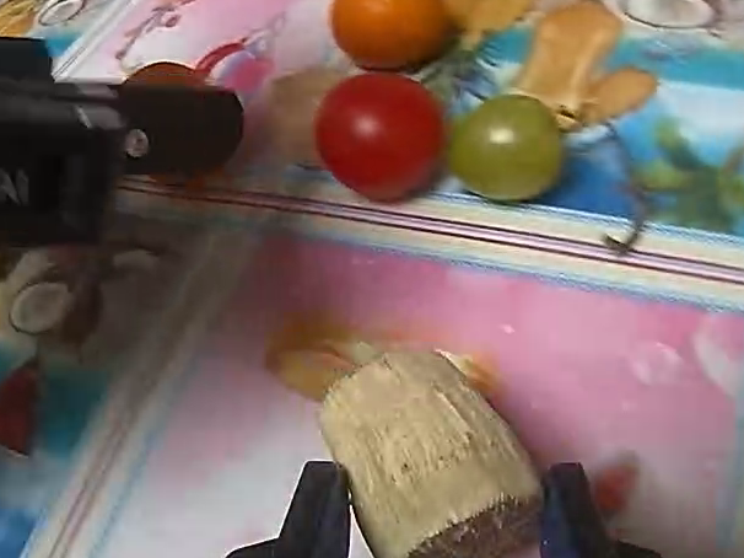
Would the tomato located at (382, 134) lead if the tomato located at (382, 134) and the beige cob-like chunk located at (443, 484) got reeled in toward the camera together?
no
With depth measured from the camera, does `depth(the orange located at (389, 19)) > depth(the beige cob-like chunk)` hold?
yes
